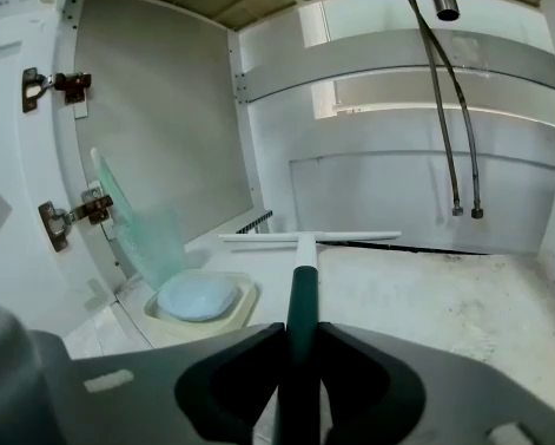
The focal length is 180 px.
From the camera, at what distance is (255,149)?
0.515m

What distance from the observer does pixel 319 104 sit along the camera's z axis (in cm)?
37.9

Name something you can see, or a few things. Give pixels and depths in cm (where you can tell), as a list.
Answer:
- cabinet floor [477,298]
- white blade [311,237]
- dark green handle [302,293]: 11.7 cm

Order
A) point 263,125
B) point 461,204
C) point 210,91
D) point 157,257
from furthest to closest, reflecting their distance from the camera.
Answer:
point 263,125
point 210,91
point 461,204
point 157,257

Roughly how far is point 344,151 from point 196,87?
363 mm

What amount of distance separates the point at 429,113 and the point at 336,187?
0.271 meters

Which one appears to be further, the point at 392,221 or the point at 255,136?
the point at 255,136

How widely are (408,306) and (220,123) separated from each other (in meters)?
0.492

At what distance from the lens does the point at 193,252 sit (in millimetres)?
318

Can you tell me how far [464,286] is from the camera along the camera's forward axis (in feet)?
0.358

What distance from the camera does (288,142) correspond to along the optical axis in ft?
1.500

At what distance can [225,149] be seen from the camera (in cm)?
42.9

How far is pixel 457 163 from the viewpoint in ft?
0.839

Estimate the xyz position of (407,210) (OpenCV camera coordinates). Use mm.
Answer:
(302, -32, 353)

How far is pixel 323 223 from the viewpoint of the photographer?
0.491 m

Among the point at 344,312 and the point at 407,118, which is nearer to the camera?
the point at 344,312

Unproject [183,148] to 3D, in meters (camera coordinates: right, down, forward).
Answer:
(-0.190, -0.148, 0.332)

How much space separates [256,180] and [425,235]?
48.9cm
